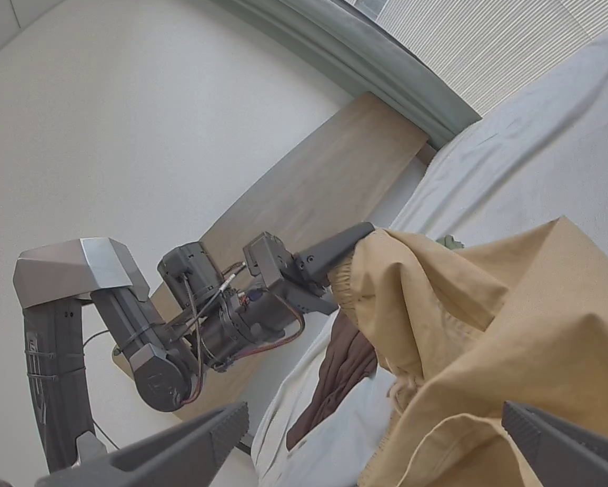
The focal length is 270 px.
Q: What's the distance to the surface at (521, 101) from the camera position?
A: 63.7 centimetres
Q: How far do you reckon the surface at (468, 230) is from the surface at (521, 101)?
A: 61.4 centimetres
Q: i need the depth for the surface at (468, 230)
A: 43.0 centimetres
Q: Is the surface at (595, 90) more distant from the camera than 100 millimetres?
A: Yep
